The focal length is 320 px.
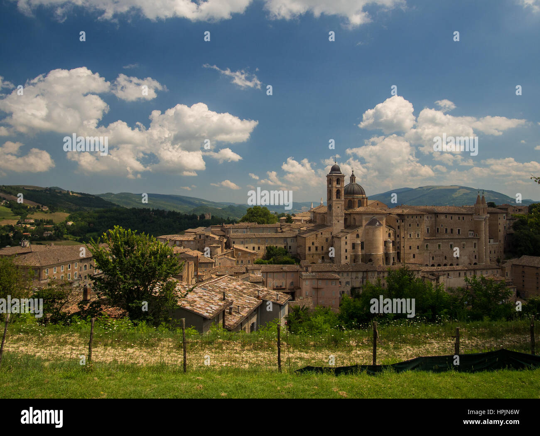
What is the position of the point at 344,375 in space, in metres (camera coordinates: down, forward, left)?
(3.84, 7.89, -1.80)

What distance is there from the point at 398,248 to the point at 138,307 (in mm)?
54941

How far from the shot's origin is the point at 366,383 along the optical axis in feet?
24.5

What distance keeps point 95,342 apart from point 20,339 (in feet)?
9.04

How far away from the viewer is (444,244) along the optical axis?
203ft

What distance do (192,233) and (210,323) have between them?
62.1 m

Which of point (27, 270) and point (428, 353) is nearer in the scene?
point (428, 353)

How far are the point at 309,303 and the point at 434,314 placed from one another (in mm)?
12676

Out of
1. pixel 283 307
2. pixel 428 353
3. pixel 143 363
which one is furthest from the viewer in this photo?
pixel 283 307

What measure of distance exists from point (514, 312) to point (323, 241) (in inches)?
1584

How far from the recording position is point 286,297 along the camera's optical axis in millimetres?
21406

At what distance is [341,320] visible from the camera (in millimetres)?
20172

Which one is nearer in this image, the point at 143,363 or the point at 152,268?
the point at 143,363

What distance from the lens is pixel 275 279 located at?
150ft

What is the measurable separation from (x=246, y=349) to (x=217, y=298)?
22.2ft

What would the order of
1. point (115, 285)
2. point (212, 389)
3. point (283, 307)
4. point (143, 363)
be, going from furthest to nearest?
1. point (283, 307)
2. point (115, 285)
3. point (143, 363)
4. point (212, 389)

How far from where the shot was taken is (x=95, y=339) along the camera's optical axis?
10664mm

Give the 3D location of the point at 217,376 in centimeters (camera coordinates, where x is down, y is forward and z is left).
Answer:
(391, 799, 128)

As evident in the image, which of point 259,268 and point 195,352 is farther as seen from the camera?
point 259,268

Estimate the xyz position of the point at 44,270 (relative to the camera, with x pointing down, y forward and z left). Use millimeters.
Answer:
(7929, 49344, 34339)

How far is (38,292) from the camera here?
15.2 m

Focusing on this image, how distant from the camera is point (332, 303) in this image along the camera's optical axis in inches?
1727

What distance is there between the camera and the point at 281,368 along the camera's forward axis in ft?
28.0
